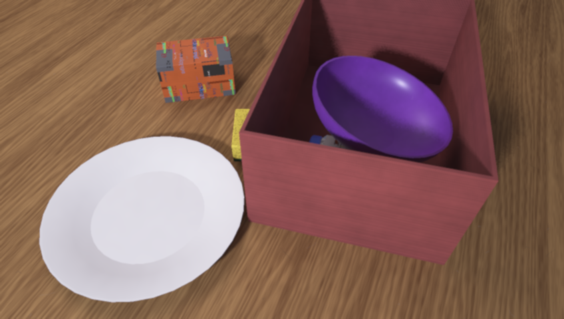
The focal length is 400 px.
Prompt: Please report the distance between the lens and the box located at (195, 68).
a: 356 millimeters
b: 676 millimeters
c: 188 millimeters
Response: b

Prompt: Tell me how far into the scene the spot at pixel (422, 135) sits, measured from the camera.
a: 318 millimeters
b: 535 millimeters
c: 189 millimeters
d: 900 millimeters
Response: b

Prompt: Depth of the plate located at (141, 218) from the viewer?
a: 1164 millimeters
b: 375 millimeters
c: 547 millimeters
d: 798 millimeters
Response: c

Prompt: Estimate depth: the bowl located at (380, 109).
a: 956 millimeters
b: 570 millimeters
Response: b

